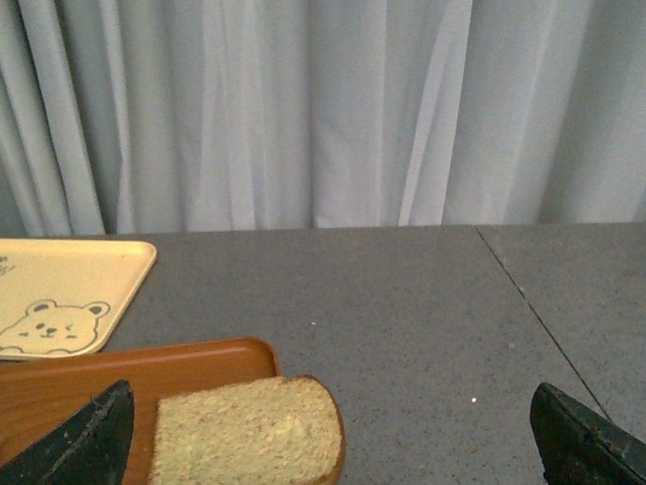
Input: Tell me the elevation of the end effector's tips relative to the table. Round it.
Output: The drop is 24 cm.
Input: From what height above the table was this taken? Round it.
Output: It's 31 cm up.
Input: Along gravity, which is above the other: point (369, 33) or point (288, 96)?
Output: It's point (369, 33).
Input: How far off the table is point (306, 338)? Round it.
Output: It's 0 cm up.
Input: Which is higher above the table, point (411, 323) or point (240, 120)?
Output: It's point (240, 120).
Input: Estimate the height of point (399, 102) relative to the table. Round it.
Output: It's 18 cm up.
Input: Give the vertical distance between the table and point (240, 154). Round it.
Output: Its height is 11 cm.
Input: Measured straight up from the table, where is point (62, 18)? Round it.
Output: It's 27 cm up.
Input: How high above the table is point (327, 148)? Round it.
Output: It's 12 cm up.
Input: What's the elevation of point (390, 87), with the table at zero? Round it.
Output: It's 20 cm up.
